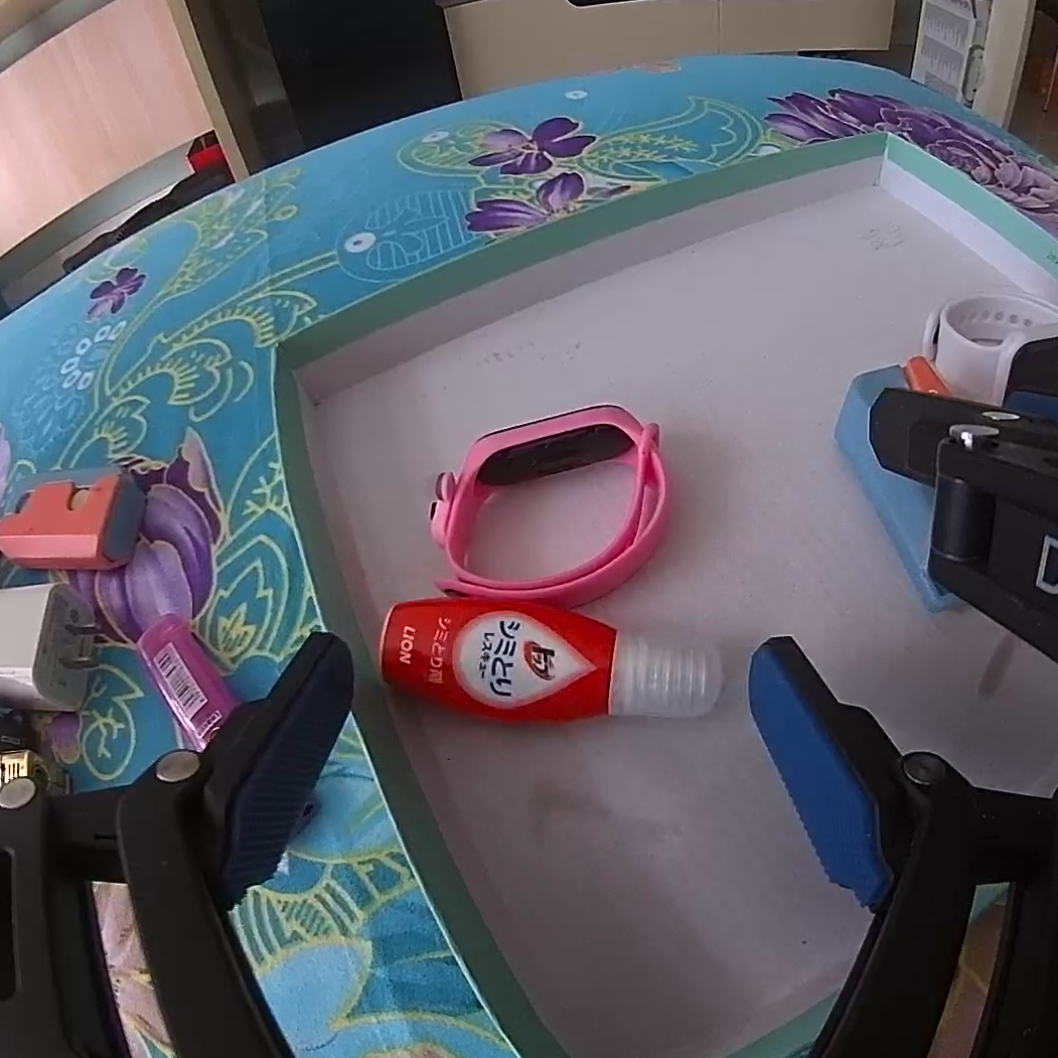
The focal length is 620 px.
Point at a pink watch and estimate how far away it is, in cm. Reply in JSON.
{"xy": [582, 438], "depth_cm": 16.3}
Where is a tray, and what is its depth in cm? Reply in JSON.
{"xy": [632, 897], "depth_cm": 11.1}
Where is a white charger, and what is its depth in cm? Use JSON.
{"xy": [33, 633], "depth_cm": 14.3}
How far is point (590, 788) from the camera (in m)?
0.127
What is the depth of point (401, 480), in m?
0.185
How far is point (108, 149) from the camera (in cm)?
95.7
